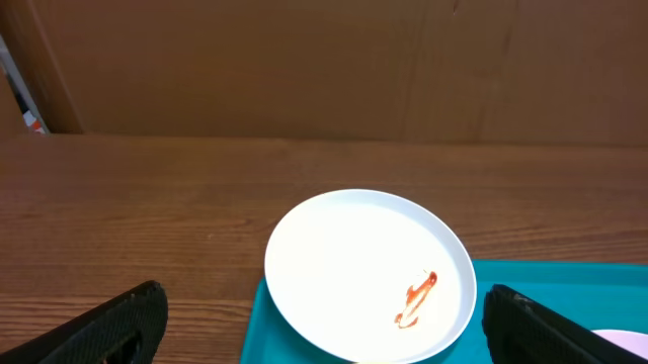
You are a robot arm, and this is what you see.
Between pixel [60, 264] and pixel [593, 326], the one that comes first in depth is pixel [593, 326].
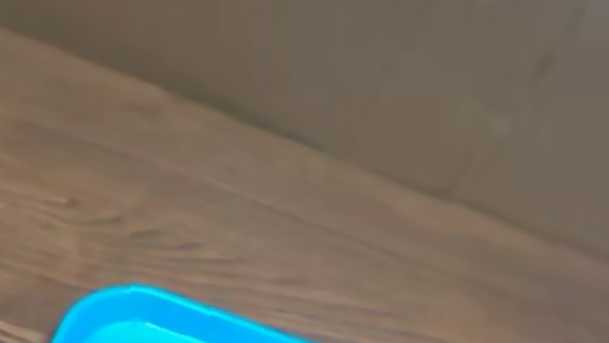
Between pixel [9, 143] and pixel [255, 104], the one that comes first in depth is pixel [9, 143].
